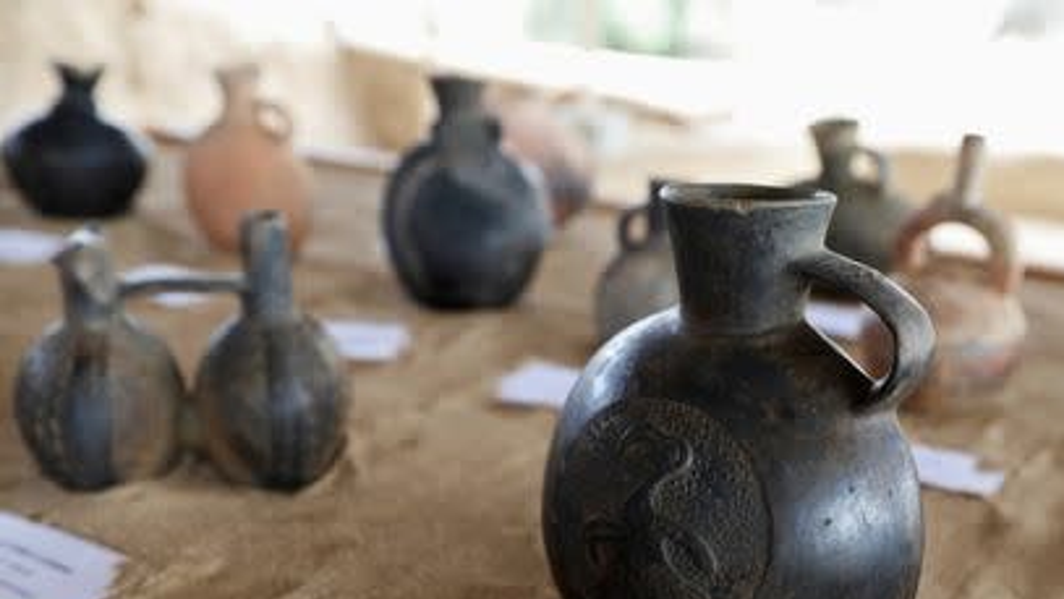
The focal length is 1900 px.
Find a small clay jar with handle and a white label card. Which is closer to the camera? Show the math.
Small clay jar with handle: pixel (270, 377), depth: about 108.0 cm
White label card: pixel (955, 472), depth: about 119.5 cm
Depths: 108.0 < 119.5
Answer: small clay jar with handle
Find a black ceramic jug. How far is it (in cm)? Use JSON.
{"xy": [743, 474], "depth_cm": 83.2}
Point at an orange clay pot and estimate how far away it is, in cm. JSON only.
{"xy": [247, 166], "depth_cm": 157.7}
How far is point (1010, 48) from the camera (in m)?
2.09
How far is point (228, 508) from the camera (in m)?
1.10
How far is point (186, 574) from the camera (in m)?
1.02
